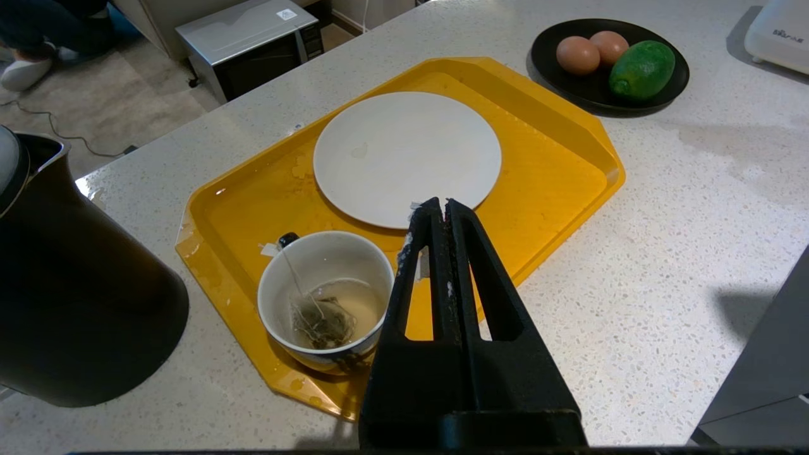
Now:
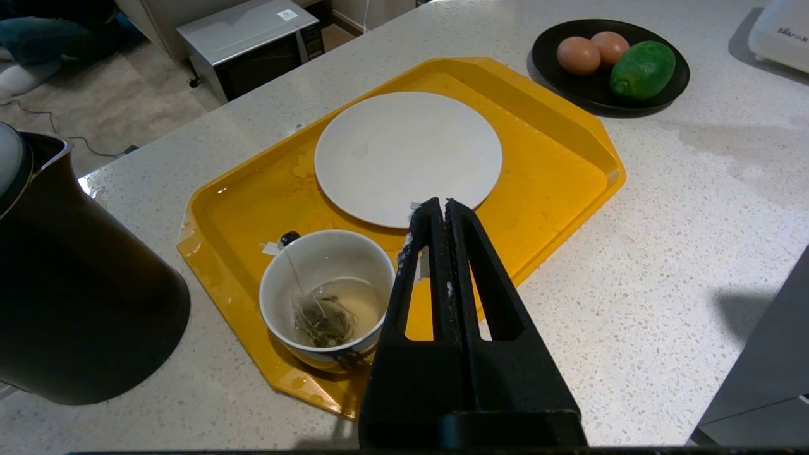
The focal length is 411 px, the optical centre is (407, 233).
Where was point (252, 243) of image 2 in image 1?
[251, 244]
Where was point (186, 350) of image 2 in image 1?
[185, 351]
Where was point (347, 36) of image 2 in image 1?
[346, 36]
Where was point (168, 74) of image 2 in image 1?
[167, 74]
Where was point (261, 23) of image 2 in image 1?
[260, 22]
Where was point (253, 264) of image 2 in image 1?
[251, 265]
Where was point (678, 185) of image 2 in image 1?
[678, 185]
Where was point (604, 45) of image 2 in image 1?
[603, 45]
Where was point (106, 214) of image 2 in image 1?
[104, 215]
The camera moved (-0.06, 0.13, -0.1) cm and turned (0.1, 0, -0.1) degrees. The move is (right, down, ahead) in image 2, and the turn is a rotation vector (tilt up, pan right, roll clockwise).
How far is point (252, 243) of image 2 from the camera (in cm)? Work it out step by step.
In image 1: (251, 244)
Lens distortion: small
Without the rotation = (251, 244) rotated by (-0.1, 0, 0.1) degrees = (251, 244)
Parallax in x = 251 − 252 = -1 px, too small to triangulate
Depth ≈ 40.7 cm
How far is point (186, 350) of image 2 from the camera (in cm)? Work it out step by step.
In image 1: (185, 351)
Lens distortion: small
Without the rotation = (185, 351) rotated by (-0.1, 0, 0.1) degrees = (185, 351)
Parallax in x = 185 − 186 = -1 px, too small to triangulate
Depth ≈ 35.1 cm
